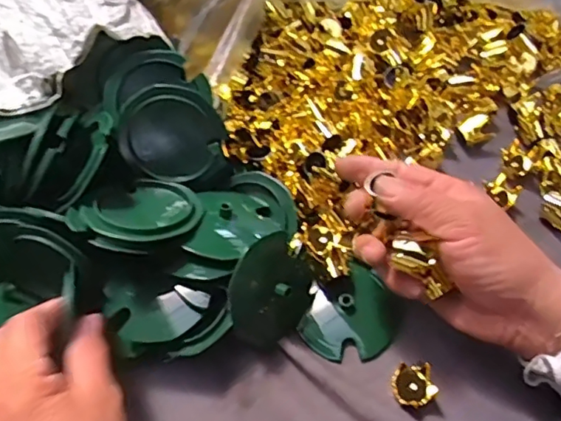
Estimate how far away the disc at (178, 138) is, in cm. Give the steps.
Edges: (117, 133), (225, 133)
Real size ≈ 7.7 cm
Apparent size = 225 − 117 = 108 px
Focal length ≈ 540 px
Depth = focal length × real size ÷ apparent size = 540 × 7.7 ÷ 108 = 38.5 cm
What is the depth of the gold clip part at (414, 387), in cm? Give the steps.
Edges: (391, 387), (438, 387)
Real size ≈ 3.1 cm
Apparent size = 438 − 391 = 47 px
Depth = focal length × real size ÷ apparent size = 540 × 3.1 ÷ 47 = 35.6 cm
